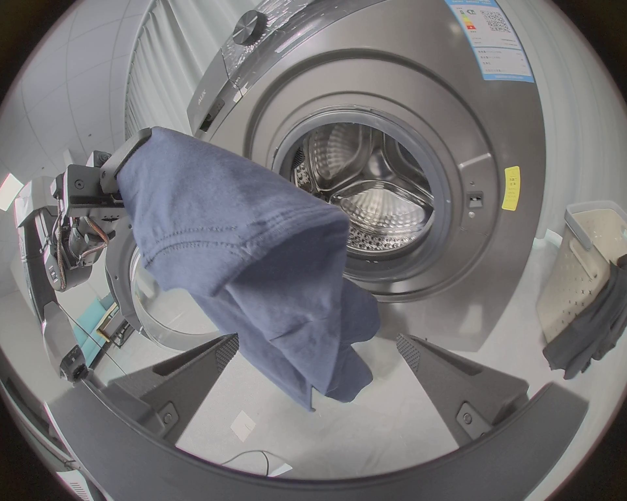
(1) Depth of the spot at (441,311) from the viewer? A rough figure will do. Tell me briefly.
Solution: Approximately 12in.
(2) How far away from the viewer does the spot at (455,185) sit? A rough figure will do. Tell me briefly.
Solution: 6in or so.
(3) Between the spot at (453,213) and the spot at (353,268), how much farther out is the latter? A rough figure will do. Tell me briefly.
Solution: Estimated 7in.
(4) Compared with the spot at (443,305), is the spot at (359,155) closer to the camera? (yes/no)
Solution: no
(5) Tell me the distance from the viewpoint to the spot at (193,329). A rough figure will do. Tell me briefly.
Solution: Somewhere near 15in.
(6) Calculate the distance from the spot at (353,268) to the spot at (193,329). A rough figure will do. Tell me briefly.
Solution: roughly 17in
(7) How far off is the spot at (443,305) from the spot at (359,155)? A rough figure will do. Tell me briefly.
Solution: About 18in, straight-line.
